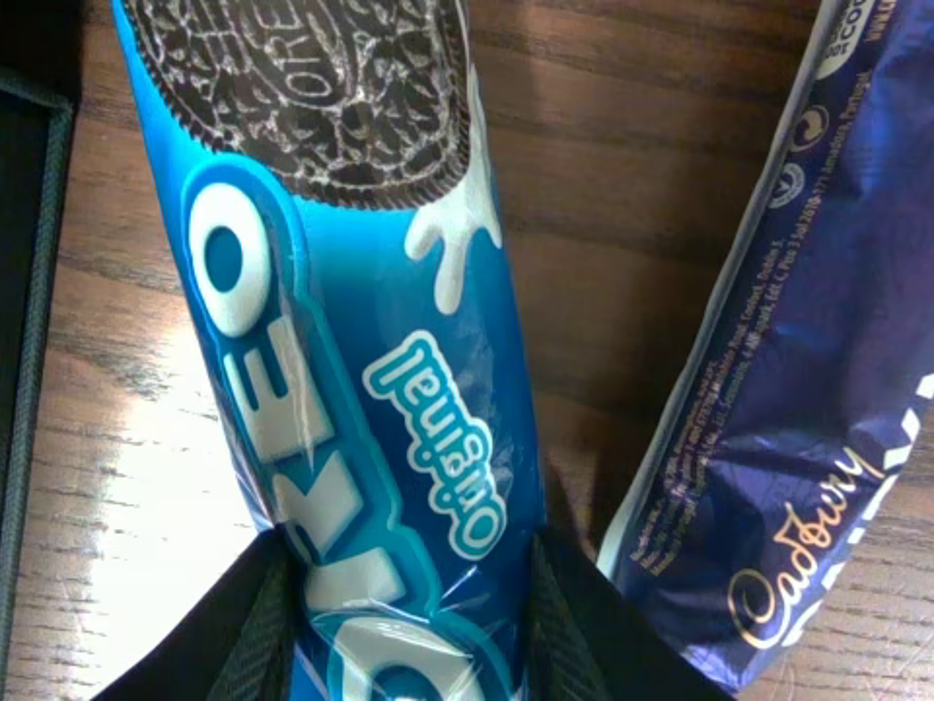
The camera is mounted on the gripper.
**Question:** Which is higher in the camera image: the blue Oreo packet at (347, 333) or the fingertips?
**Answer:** the blue Oreo packet at (347, 333)

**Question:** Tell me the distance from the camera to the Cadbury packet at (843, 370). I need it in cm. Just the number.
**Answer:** 9.0

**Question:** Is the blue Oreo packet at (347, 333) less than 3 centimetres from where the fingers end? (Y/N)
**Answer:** N

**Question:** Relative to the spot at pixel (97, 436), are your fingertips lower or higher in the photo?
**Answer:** lower

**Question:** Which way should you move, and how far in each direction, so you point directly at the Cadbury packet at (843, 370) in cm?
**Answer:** right 6.4, up 3.1

